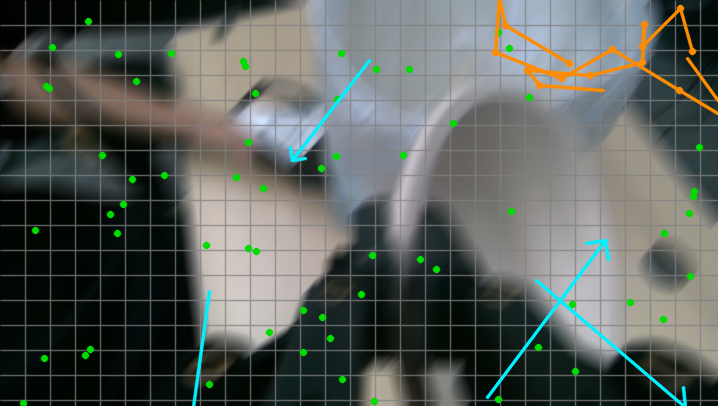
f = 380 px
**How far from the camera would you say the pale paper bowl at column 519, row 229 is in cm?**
18.1

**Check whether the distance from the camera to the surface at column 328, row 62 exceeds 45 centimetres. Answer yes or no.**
No.

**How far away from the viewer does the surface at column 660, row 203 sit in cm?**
45.0

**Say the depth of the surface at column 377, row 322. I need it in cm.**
7.7

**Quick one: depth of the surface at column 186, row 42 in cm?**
57.7

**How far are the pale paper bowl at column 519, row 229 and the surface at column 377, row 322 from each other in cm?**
12.8

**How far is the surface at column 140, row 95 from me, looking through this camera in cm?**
42.6

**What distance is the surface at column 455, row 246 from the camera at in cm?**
8.2

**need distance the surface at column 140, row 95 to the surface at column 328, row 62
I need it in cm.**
30.2

